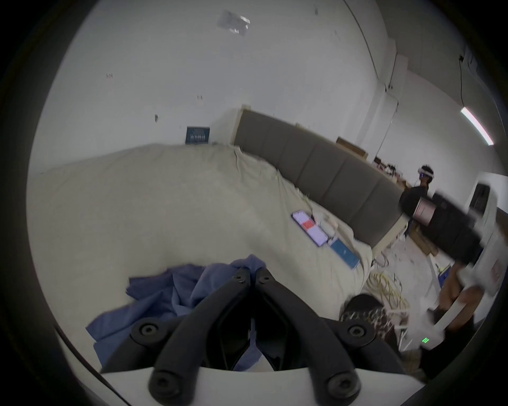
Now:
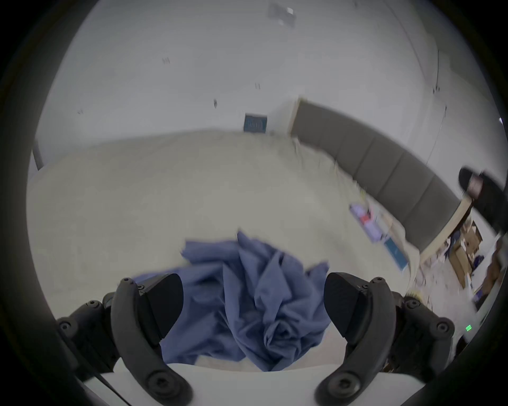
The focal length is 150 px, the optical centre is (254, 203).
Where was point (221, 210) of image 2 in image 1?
[157, 240]
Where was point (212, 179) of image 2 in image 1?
[149, 205]
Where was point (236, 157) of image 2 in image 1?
[174, 176]
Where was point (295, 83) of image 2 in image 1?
[239, 92]
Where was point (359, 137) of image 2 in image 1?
[300, 144]
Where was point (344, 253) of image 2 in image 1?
[286, 266]
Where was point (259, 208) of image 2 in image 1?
[196, 232]
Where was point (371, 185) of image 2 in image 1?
[314, 191]
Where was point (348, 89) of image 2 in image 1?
[294, 94]
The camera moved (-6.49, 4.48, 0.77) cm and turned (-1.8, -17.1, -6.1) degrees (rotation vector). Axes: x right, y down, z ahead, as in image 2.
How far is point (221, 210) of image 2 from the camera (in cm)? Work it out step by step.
Match in image 1: (157, 240)
Lens distortion: too large to triangulate
Estimated depth ≈ 39.6 cm
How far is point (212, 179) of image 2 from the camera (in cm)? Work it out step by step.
Match in image 1: (149, 205)
Lens distortion: too large to triangulate
Estimated depth ≈ 50.0 cm
